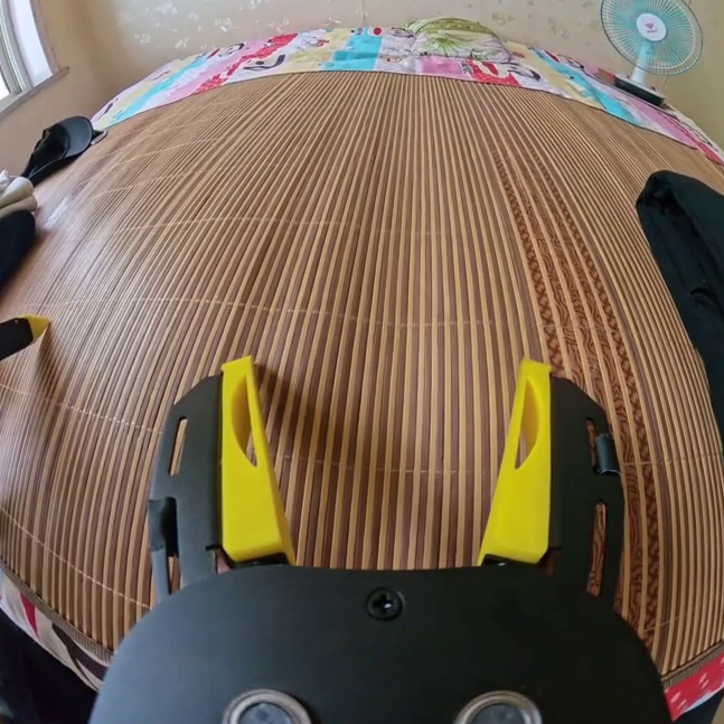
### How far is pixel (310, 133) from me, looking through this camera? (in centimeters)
Roughly 30.5 cm.

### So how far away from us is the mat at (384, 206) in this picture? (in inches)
Roughly 8.9 in from the viewpoint.

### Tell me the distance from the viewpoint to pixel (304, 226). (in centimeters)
Close to 21.9 cm.

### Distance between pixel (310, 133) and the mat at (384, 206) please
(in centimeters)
18.0 cm

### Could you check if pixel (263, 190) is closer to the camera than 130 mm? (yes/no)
No

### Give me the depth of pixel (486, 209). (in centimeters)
I'd say 22.2 cm.

